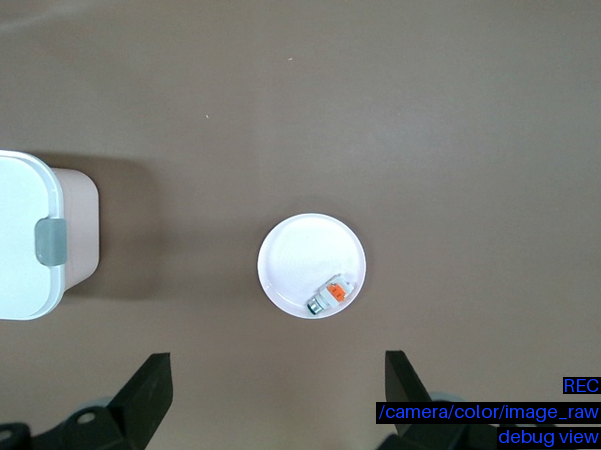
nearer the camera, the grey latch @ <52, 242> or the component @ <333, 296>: The grey latch
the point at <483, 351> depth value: 0.64m
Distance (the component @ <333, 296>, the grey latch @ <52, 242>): 0.42m
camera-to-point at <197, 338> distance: 0.67m
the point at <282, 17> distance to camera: 0.59m
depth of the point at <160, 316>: 0.66m
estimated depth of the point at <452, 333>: 0.64m
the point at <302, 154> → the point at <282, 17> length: 0.22m
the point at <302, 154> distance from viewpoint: 0.61m
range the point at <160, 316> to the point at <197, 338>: 0.08m
